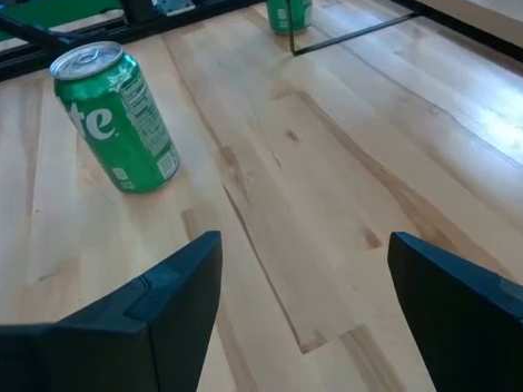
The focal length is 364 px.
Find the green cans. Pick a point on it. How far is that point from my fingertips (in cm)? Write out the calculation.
Where the fingertips would meet: at (316, 252), depth ≈ 10.9 cm
Green cans: at (117, 118), depth ≈ 27.2 cm
Forward = object depth - fingertip depth = 27.2 - 10.9 = 16.3 cm
Right of the fingertips ≈ -13.4 cm
Down from the fingertips ≈ -7.2 cm
Total distance = √(forward² + right² + down²) = √(16.3² + (-13.4)² + (-7.2)²) = 22.3 cm
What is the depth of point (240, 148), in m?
0.365
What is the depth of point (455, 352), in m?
0.075
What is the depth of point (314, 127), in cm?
37.2
